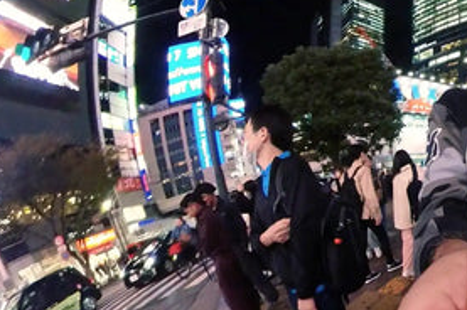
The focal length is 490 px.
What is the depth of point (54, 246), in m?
1.36
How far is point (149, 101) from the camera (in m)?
1.60
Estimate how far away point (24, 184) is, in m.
1.33
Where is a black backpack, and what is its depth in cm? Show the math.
Position in the image: (343, 238)
Edge pixels: (316, 179), (351, 292)
Size in the image = sqrt((351 - 316)**2 + (292 - 179)**2) = 118 px
Actual size ~ 44.0 cm
Depth = focal length * actual size / size in the image = 490 * 44.0 / 118 = 182.7 cm
